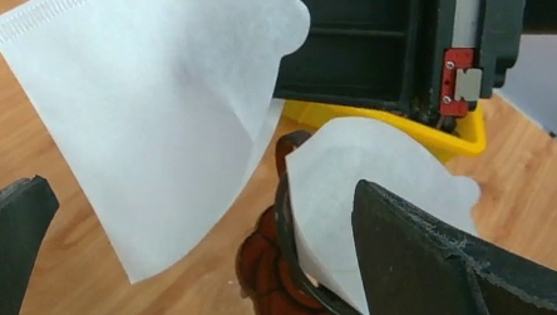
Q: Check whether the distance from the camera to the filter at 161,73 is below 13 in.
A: yes
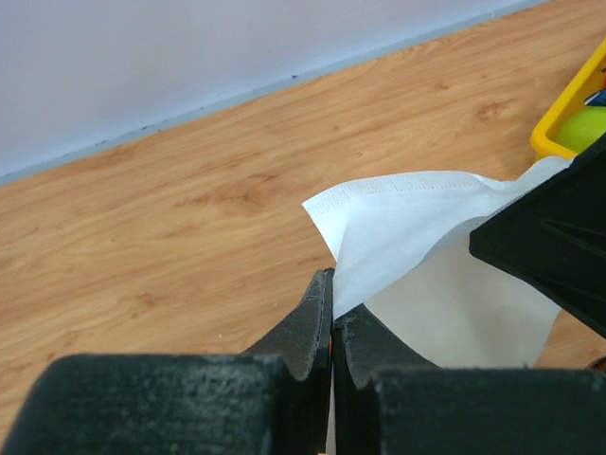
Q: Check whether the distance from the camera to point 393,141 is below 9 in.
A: no
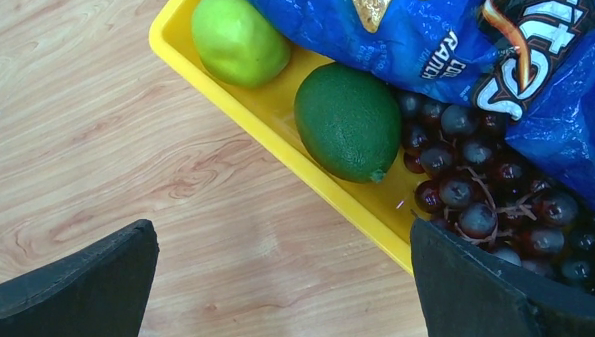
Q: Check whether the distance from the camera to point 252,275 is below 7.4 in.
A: no
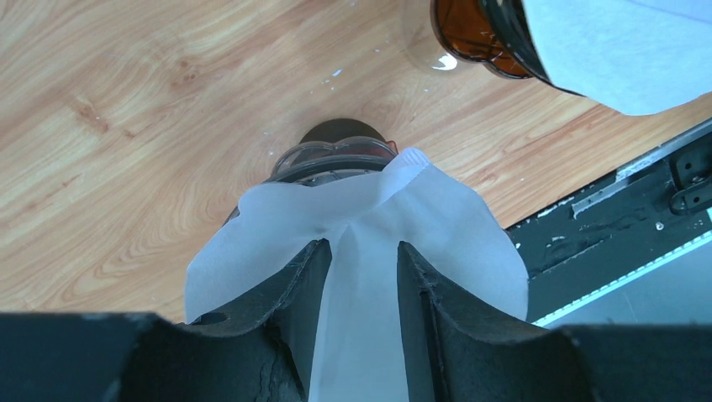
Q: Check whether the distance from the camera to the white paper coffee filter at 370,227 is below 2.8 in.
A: no
